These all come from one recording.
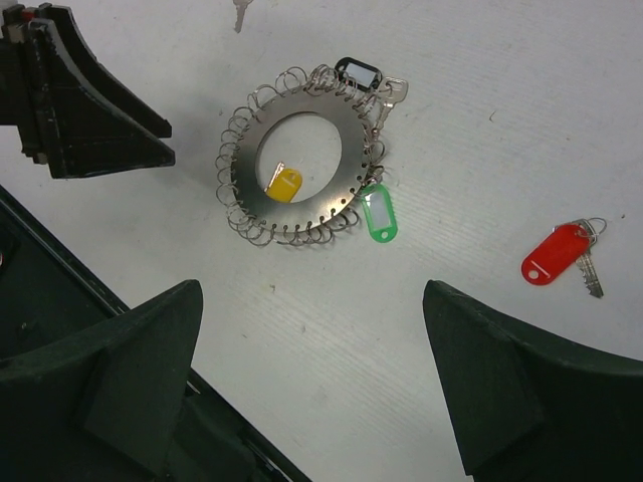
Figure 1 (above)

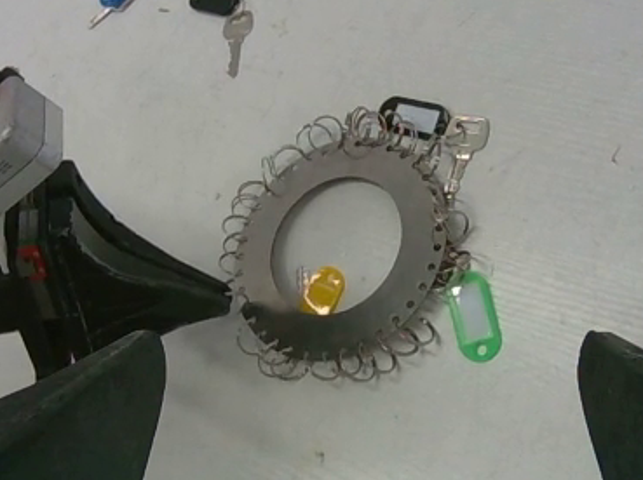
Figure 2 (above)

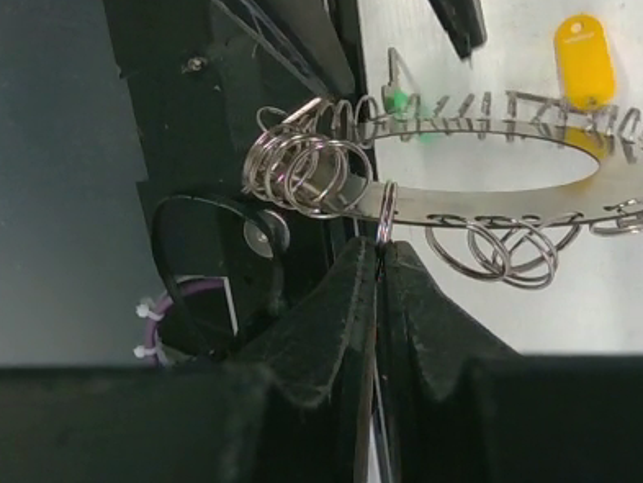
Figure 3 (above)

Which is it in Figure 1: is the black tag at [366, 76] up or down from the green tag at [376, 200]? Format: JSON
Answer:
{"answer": "up"}
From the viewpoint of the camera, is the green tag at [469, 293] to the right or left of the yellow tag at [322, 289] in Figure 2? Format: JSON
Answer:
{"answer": "right"}
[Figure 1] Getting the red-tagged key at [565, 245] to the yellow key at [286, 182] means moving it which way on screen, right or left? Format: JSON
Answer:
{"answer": "left"}
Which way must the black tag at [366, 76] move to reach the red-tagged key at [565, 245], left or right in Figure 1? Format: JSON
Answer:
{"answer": "right"}
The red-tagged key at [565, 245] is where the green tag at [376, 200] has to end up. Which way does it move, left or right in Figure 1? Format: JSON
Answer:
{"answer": "right"}
